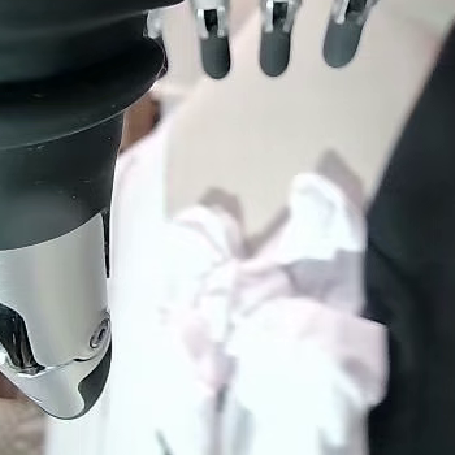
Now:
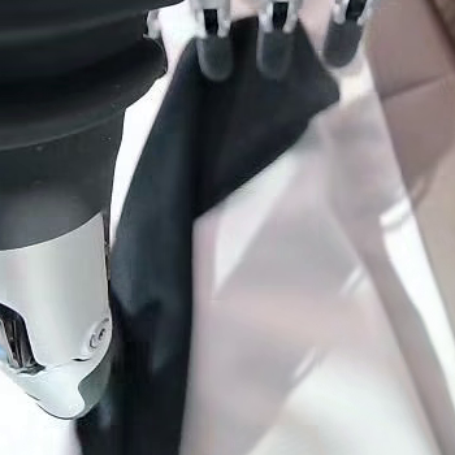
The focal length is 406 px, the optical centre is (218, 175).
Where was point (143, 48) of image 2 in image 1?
on the gripper
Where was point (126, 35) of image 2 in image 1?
on the gripper
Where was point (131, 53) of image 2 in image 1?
on the gripper
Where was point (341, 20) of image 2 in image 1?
on the gripper
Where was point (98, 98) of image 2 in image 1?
on the gripper
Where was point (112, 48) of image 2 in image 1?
on the gripper
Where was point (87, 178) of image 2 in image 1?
on the gripper
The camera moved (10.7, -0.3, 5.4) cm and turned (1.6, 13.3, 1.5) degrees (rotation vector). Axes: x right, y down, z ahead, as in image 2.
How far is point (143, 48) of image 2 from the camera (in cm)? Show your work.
Same point in image 1: it moves with the camera, so can't triangulate
Depth by eye ≈ 7.0 cm
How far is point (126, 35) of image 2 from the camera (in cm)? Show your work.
Same point in image 1: it moves with the camera, so can't triangulate
Depth by eye ≈ 6.5 cm
